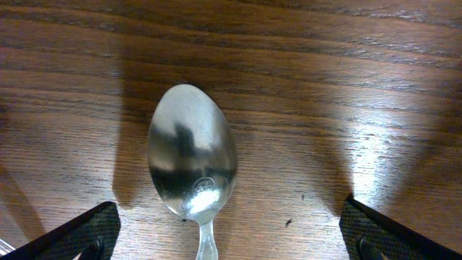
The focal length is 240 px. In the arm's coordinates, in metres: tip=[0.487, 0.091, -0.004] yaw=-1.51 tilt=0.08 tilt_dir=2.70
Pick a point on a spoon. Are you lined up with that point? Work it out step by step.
Spoon: at (191, 145)
Going straight down, the gripper lands at: (230, 206)
Error right in the picture ≈ -0.011 m
Error up in the picture ≈ 0.038 m
Picture right, in the arm's axes = (cos(yaw), sin(yaw)) = (cos(-1.51), sin(-1.51)) = (0.061, -0.998)
Picture up, in the arm's axes = (-sin(yaw), cos(yaw)) = (0.998, 0.061)
Move = error right × picture right + error up × picture up = -0.011 × (0.061, -0.998) + 0.038 × (0.998, 0.061) = (0.037, 0.013) m
New position = tip + move = (0.487, 0.091) + (0.037, 0.013) = (0.524, 0.104) m
Length of the move = √(0.037² + 0.013²) = 0.039 m
Lined up (within 0.02 m)? 0.039 ≥ 0.02, so no
